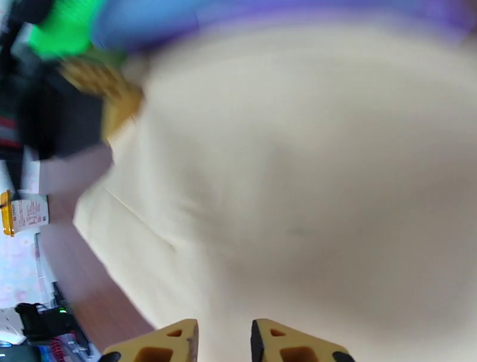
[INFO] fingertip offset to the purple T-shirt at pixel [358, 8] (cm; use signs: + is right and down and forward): 6, -13, 6
